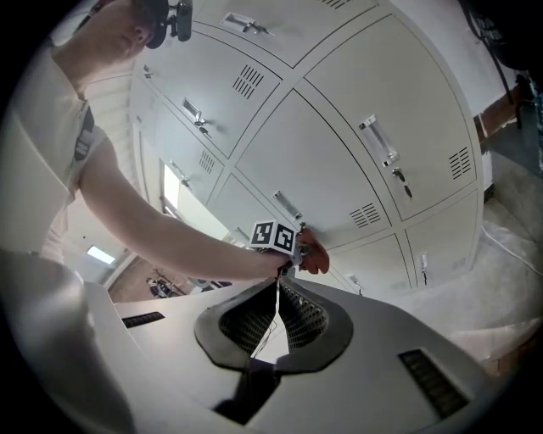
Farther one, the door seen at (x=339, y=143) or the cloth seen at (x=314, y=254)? The cloth, by depth.
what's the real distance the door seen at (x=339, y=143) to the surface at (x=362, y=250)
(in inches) My estimate is 13.1 inches.
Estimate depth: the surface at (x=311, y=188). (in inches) Roughly 12.4 inches from the viewpoint.
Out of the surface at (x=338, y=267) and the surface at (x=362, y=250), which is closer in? Pretty sure it's the surface at (x=362, y=250).
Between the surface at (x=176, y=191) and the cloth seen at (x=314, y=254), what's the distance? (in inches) Approximately 108.4 inches.
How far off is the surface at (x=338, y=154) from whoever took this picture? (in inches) 9.5 inches.
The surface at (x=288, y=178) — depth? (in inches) The camera is 12.7 inches from the surface at (x=288, y=178).
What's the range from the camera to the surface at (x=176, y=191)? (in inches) The depth is 84.3 inches.
